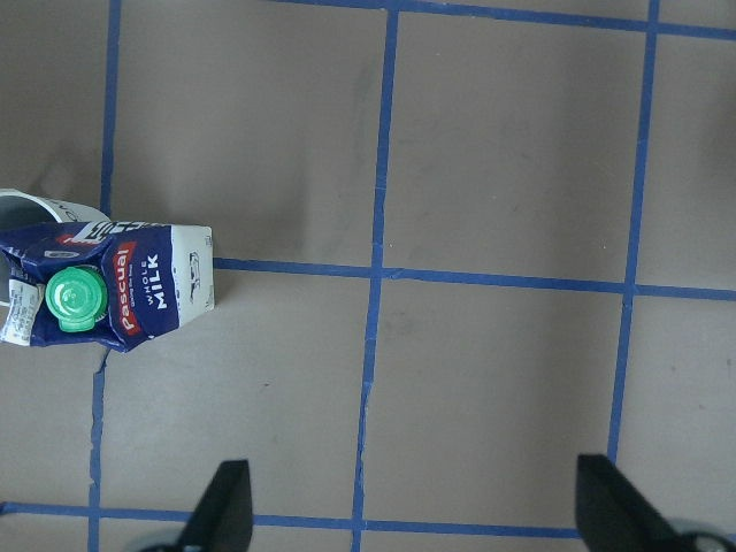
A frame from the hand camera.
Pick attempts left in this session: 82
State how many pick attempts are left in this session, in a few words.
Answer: 82 pick attempts
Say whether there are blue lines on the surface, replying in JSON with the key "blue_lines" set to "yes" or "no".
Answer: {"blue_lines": "yes"}
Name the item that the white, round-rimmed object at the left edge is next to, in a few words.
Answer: the milk carton
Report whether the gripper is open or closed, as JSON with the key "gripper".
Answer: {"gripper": "open"}
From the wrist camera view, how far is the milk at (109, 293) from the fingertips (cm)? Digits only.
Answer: 24.4
